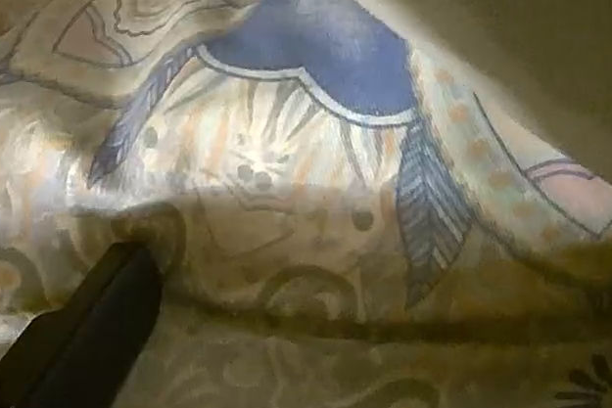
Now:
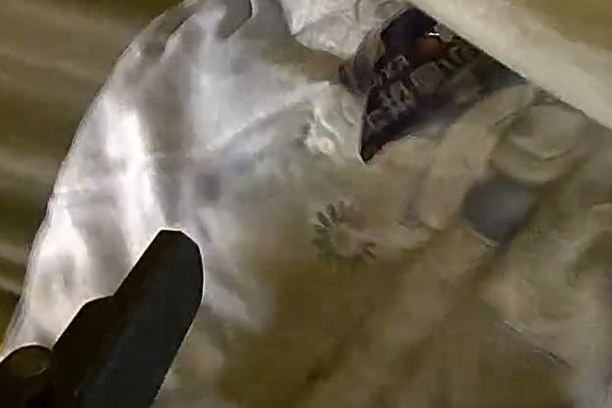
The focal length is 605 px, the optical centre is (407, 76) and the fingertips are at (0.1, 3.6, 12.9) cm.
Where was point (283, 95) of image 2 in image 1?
out of view
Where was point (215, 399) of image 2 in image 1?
out of view
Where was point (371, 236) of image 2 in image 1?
out of view
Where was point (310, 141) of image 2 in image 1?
out of view
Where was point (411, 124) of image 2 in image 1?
out of view
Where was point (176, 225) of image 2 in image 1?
out of view
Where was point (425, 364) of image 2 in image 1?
[12, 30]
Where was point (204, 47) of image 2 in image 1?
out of view
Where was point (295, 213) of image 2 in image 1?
out of view
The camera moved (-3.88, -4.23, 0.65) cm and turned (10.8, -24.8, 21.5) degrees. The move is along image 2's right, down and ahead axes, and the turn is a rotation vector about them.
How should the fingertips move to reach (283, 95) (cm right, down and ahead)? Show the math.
In image 1: out of view, so can't triangulate
Depth: about 29.1 cm
Right of the camera = (x - centre x) * depth / focal length = (283 - 407) * 29.1 / 605 = -6.0 cm
Down from the camera = (y - centre y) * depth / focal length = (95 - 76) * 29.1 / 605 = 0.9 cm
Offset = (right, down, depth) - fingertips = (-6.0, 0.9, 29.1) - (0.1, 3.6, 12.9) = (-6.1, -2.7, 16.2) cm
Between the fingers? no
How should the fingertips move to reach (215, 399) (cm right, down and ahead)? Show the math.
In image 1: out of view, so can't triangulate
Depth: about 21.0 cm
Right of the camera: about -7.8 cm
Down from the camera: about 13.1 cm
Offset = (right, down, depth) - fingertips = (-7.8, 13.1, 21.0) - (0.1, 3.6, 12.9) = (-7.9, 9.5, 8.1) cm
Between the fingers? no
